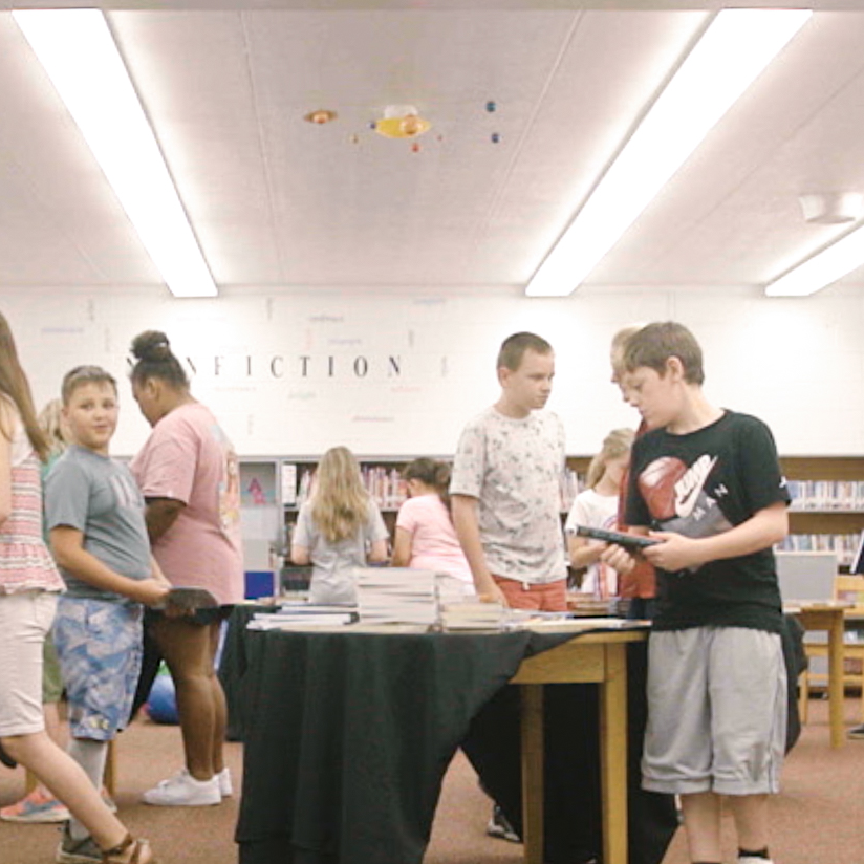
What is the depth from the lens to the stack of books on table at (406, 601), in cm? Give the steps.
Edge pixels: (355, 598), (446, 601)
Real span parallel to the image plane ~ 21.5 cm
Apparent span = sqrt((446 - 355)**2 + (601 - 598)**2) = 91 px
Focal length ~ 1720 px
Distance from the camera = focal length * real span / apparent span = 1720 * 21.5 / 91 = 406.4 cm
